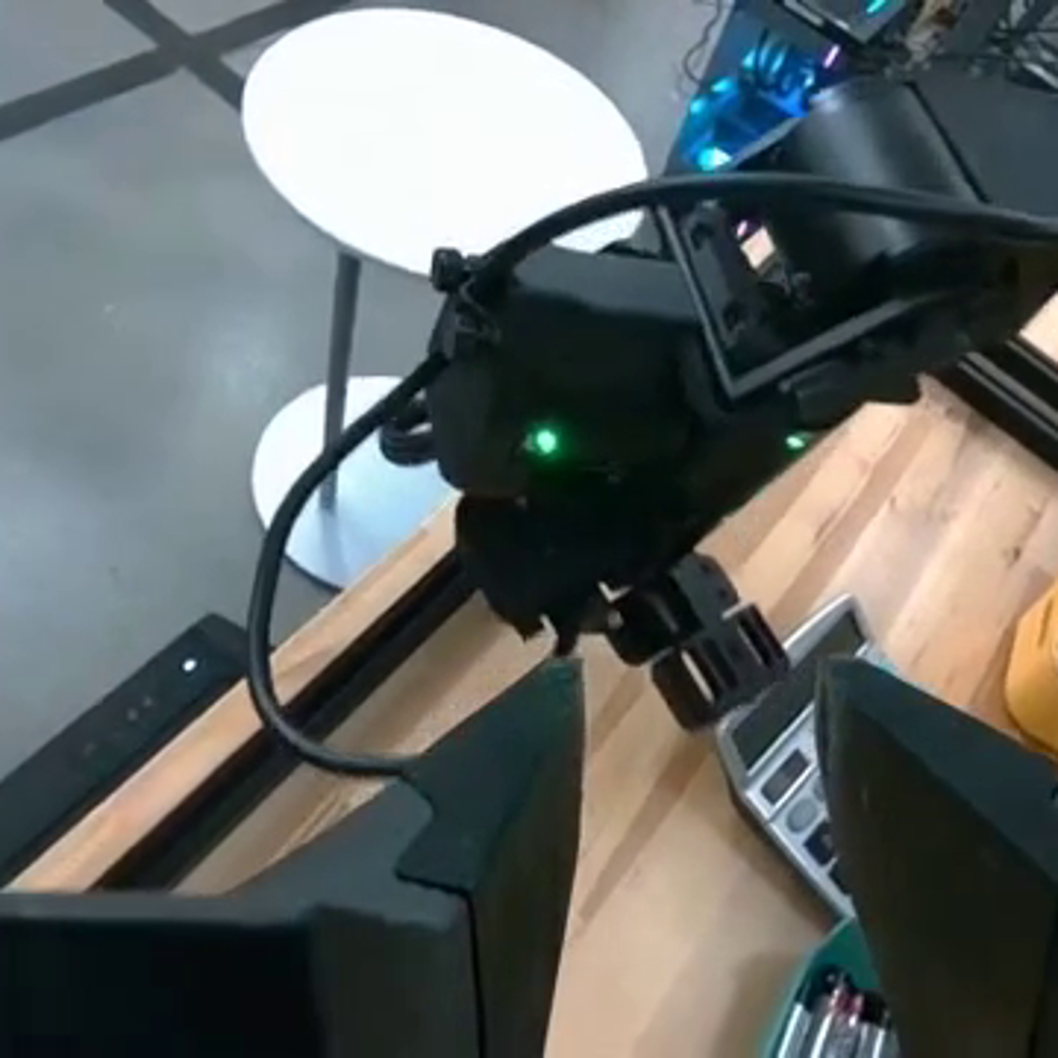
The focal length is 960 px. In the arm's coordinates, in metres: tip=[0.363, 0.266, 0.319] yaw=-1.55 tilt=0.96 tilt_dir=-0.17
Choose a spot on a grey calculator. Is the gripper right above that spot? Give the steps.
Grey calculator: at (768, 733)
Where the gripper would land: (439, 1035)
Error right in the image ≈ 0.137 m
Error up in the image ≈ 0.128 m
Image right, in the arm's axes = (cos(yaw), sin(yaw)) = (cos(-1.55), sin(-1.55)) = (0.021, -1.000)
Image up, in the arm's axes = (-sin(yaw), cos(yaw)) = (1.000, 0.021)
Move = error right * image right + error up * image up = 0.137 * (0.021, -1.000) + 0.128 * (1.000, 0.021) = (0.131, -0.134) m
New position = tip + move = (0.363, 0.266) + (0.131, -0.134) = (0.494, 0.132) m
Length of the move = sqrt(0.131^2 + (-0.134)^2) = 0.187 m
Lined up (within 0.02 m)? 0.187 >= 0.02, so no
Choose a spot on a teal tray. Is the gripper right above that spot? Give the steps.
Teal tray: at (839, 953)
Where the gripper would land: (439, 1035)
Error right in the image ≈ 0.170 m
Error up in the image ≈ 0.035 m
Image right, in the arm's axes = (cos(yaw), sin(yaw)) = (cos(-1.55), sin(-1.55)) = (0.021, -1.000)
Image up, in the arm's axes = (-sin(yaw), cos(yaw)) = (1.000, 0.021)
Move = error right * image right + error up * image up = 0.170 * (0.021, -1.000) + 0.035 * (1.000, 0.021) = (0.039, -0.169) m
New position = tip + move = (0.363, 0.266) + (0.039, -0.169) = (0.402, 0.097) m
Length of the move = sqrt(0.039^2 + (-0.169)^2) = 0.173 m
Lined up (within 0.02 m)? 0.173 >= 0.02, so no
